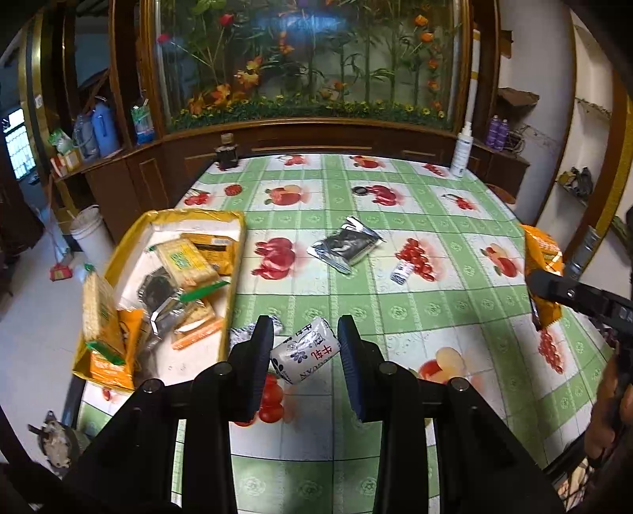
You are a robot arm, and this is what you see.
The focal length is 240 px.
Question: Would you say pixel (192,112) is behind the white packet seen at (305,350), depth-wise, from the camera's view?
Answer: Yes.

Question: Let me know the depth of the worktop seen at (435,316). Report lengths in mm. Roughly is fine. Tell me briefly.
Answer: About 266 millimetres from the camera.

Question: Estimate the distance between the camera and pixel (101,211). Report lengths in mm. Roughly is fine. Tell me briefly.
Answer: Depth: 1243 millimetres.

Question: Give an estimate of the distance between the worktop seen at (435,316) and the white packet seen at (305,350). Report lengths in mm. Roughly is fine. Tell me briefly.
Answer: Estimated: 230 millimetres.

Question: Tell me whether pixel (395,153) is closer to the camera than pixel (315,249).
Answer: No.

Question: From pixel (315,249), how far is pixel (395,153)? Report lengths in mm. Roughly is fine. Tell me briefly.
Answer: Close to 1209 millimetres.

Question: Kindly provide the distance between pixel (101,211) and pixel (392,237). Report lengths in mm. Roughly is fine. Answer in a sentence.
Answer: It's about 1805 millimetres.

